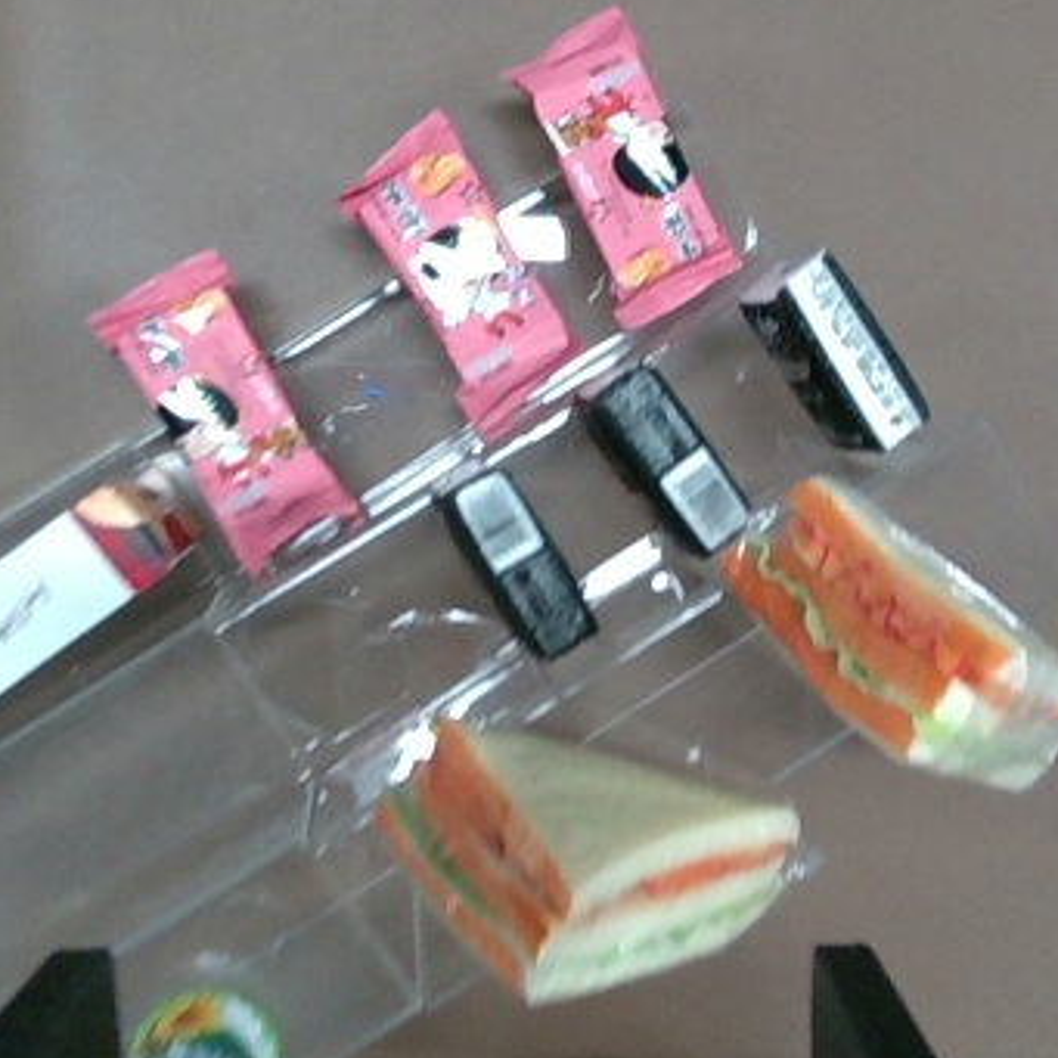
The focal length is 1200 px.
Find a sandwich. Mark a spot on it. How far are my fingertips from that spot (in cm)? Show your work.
Where the fingertips would meet: pixel (475, 958), depth ≈ 15.5 cm
Sandwich: pixel (587, 870), depth ≈ 32.8 cm
Forward = object depth - fingertip depth = 32.8 - 15.5 = 17.3 cm
Right of the fingertips ≈ 2.0 cm
Down from the fingertips ≈ 3.5 cm
Total distance = √(forward² + right² + down²) = √(17.3² + 2.0² + 3.5²) = 17.8 cm
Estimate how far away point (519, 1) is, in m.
0.543
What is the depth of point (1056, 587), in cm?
60.5
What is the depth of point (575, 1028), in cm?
60.1
